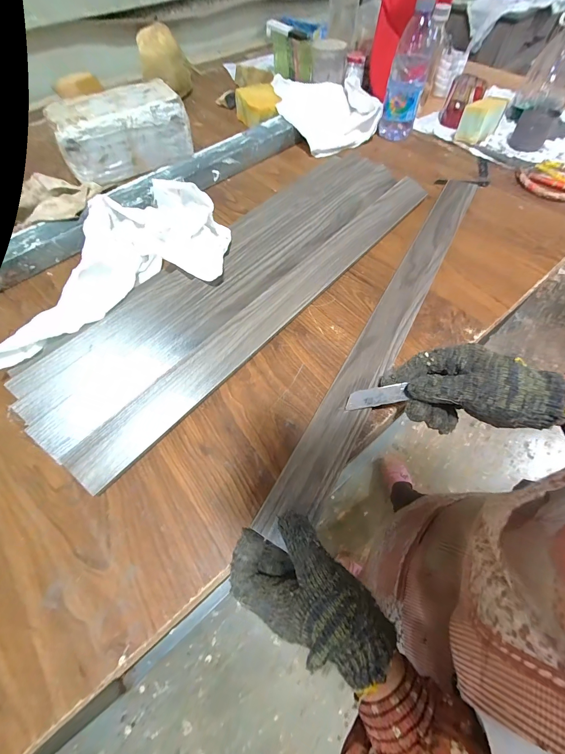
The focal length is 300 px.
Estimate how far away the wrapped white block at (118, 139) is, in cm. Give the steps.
Edges: (58, 148), (188, 116)
Real size ≈ 25.9 cm
Size in the image = √((188 − 58)² + (148 − 116)²) = 134 px
Depth = focal length × real size ÷ size in the image = 300 × 25.9 ÷ 134 = 58.0 cm
